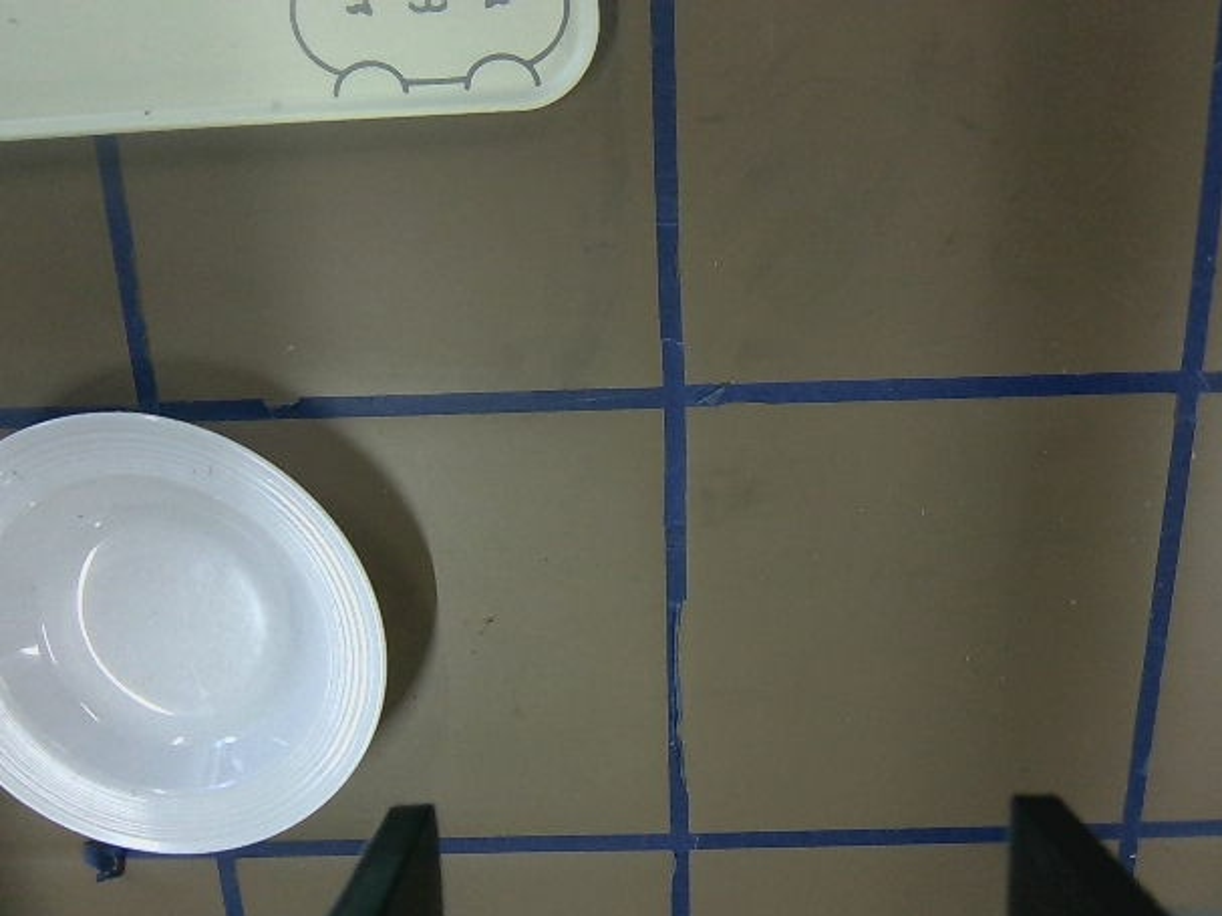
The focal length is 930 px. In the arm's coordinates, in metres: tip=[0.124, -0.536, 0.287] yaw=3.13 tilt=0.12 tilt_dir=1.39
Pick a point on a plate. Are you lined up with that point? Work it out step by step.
Plate: at (194, 635)
Spot straight below the gripper: (687, 480)
Gap right in the image ~ -0.243 m
Gap up in the image ~ -0.074 m
Image right, in the arm's axes = (cos(yaw), sin(yaw)) = (cos(3.13), sin(3.13)) = (-1.000, 0.012)
Image up, in the arm's axes = (-sin(yaw), cos(yaw)) = (-0.012, -1.000)
Move = gap right * image right + gap up * image up = -0.243 * (-1.000, 0.012) + (-0.074) * (-0.012, -1.000) = (0.244, 0.071) m
New position = tip + move = (0.124, -0.536) + (0.244, 0.071) = (0.368, -0.465) m
Distance to move = sqrt(0.244**2 + 0.071**2) = 0.254 m
Lined up (within 0.02 m)? 0.254 >= 0.02, so no
